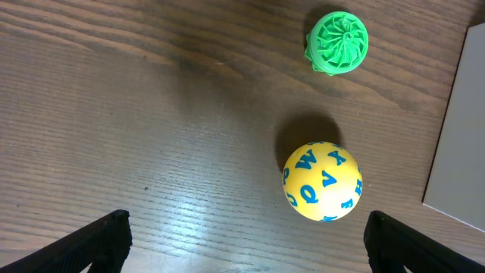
The separation between the fingertips and the green toy measures 17.9 cm.
The lateral offset of the yellow ball from the gripper fingertips is 5.8 cm to the right.
